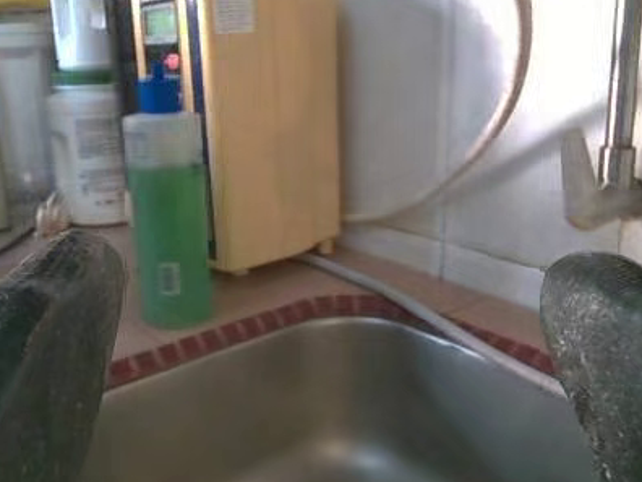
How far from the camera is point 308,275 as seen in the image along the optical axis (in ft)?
2.091

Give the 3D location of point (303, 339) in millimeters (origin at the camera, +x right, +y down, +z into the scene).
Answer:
(-16, 85, 568)

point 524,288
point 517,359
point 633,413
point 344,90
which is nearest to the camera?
point 633,413

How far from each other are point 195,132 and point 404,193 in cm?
23.0

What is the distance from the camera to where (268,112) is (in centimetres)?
58.8

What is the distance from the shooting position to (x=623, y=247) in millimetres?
493

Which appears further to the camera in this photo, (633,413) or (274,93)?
(274,93)

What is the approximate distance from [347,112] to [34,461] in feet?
2.069

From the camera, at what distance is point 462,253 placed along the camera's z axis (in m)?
0.605

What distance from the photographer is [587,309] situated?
3.52 inches

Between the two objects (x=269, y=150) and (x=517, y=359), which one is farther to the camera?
(x=269, y=150)

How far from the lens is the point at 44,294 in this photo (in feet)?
0.237

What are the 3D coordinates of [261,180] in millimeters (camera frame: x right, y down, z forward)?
(-55, -55, 595)

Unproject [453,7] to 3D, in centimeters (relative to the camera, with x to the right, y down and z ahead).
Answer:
(11.2, -19.9, 56.1)

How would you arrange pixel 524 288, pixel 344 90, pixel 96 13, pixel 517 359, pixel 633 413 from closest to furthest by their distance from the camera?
1. pixel 633 413
2. pixel 517 359
3. pixel 524 288
4. pixel 344 90
5. pixel 96 13

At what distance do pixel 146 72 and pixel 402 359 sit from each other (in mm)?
362

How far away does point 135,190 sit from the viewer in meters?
0.501

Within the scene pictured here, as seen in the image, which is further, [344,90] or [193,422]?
[344,90]

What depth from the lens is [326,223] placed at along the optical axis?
0.669m

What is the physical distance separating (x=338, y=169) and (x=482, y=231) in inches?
6.45

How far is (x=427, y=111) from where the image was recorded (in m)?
0.602

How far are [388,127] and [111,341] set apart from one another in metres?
0.569

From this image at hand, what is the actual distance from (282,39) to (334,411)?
1.099 feet
